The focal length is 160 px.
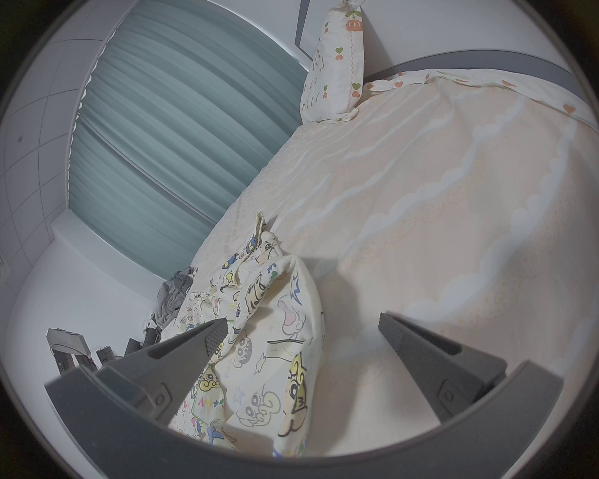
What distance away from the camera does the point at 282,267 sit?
132mm

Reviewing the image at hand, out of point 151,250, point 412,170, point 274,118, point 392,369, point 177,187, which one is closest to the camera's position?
point 392,369

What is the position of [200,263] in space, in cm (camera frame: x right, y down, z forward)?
(-61.9, 15.0, 90.9)

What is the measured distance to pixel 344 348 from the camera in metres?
0.092

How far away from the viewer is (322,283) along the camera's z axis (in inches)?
5.39

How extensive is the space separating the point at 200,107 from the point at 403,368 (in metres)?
1.729

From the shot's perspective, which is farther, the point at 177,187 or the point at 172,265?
the point at 172,265

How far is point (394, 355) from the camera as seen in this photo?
0.226 feet

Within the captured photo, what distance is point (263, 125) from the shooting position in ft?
3.829

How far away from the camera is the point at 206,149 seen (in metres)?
1.208

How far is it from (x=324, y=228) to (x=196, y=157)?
161.9 centimetres

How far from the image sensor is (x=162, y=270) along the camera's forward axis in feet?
6.777

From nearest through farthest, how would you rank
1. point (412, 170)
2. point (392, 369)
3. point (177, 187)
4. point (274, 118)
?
1. point (392, 369)
2. point (412, 170)
3. point (274, 118)
4. point (177, 187)

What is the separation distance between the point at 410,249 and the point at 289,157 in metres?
0.561

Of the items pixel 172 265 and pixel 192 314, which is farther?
pixel 172 265

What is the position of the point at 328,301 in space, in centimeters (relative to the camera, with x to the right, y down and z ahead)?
(2.3, 4.9, 12.3)

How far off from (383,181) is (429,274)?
0.352 feet

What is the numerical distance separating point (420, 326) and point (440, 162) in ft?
0.446

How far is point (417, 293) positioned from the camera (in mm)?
79

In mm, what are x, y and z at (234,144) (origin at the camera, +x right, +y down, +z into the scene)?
(-568, -826, 1231)

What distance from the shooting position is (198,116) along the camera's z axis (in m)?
1.024

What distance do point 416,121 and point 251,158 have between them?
1.425 m

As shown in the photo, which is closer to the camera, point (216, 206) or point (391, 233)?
point (391, 233)
